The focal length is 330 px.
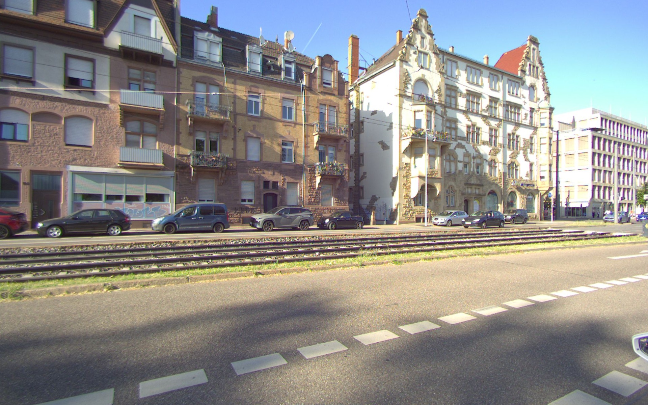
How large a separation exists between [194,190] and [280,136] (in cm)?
804

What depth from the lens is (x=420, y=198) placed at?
35721 mm

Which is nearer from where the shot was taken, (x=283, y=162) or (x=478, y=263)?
(x=478, y=263)

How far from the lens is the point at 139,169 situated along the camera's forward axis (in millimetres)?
22544

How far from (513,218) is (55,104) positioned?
41638 mm

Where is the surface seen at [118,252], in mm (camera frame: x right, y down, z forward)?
(-7031, 1544, 11235)

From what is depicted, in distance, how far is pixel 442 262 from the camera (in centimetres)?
848

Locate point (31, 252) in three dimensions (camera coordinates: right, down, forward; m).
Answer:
(-9.08, 1.41, 10.21)

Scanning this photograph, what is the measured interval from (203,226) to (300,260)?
13.7 metres

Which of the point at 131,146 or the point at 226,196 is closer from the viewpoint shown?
the point at 131,146

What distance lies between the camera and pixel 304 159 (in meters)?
28.5

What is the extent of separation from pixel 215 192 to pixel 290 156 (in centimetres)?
691

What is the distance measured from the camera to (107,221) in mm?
17674

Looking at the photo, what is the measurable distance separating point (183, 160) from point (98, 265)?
16.6 m

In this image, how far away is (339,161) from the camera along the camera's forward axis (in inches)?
1150

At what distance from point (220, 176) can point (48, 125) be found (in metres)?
10.4

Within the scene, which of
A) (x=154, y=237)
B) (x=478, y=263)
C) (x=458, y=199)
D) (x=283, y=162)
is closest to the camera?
(x=478, y=263)

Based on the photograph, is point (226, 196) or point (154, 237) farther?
point (226, 196)

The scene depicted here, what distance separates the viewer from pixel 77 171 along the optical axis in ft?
68.2

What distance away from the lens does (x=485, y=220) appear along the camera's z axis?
26428mm

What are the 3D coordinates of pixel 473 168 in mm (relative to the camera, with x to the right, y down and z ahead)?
(17761, -4245, 40071)

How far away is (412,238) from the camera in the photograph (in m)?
16.1

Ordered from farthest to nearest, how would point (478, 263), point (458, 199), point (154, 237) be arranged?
point (458, 199)
point (154, 237)
point (478, 263)
